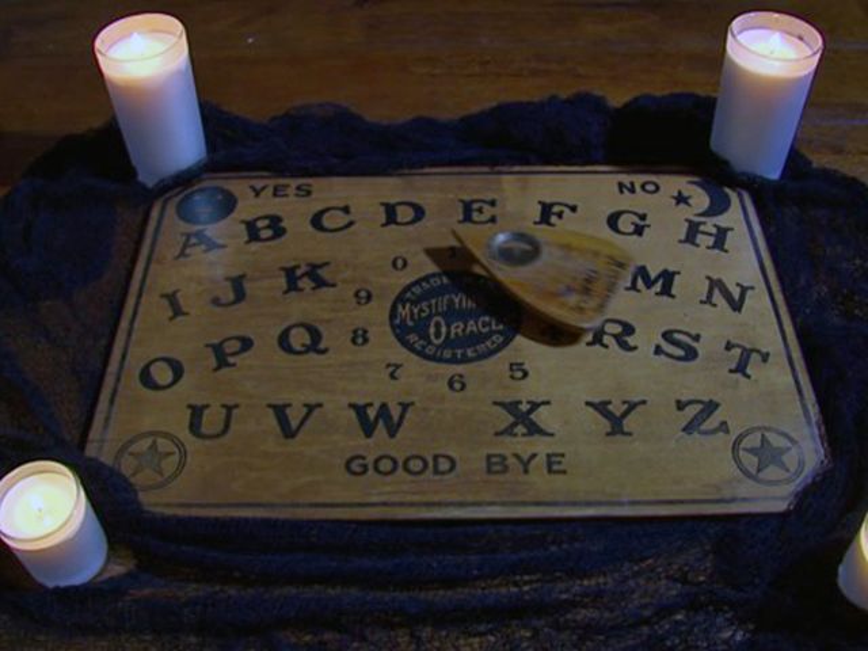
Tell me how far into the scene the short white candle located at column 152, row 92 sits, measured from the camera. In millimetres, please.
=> Around 1048 millimetres.
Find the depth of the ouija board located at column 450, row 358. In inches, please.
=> It's about 38.4 inches away.
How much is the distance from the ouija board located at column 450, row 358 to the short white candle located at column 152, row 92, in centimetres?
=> My estimate is 27.8 centimetres.
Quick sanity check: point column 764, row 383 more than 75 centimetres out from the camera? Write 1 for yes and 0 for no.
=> 1
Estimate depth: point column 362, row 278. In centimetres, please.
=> It's about 103.0 centimetres away.
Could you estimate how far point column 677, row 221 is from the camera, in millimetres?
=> Close to 1064 millimetres.
